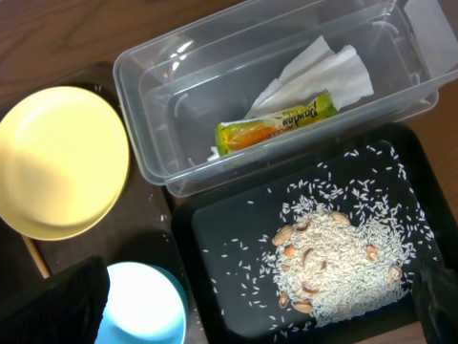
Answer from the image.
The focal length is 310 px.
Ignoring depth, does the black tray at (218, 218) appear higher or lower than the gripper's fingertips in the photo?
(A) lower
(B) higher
B
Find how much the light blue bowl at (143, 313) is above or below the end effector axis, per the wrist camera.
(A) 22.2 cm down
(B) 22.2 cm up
A
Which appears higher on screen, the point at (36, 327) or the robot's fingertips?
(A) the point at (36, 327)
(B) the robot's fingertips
B
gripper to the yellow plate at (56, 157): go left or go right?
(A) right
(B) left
B
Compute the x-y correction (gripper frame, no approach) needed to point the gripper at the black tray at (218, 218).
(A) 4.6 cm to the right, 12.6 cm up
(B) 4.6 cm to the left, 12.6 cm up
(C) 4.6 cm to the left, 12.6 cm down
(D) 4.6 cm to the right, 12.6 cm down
C
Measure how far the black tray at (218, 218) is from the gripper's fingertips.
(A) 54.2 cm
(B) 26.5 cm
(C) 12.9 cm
B
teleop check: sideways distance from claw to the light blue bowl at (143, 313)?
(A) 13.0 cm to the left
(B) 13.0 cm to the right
A
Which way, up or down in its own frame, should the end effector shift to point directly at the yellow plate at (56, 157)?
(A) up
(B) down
B
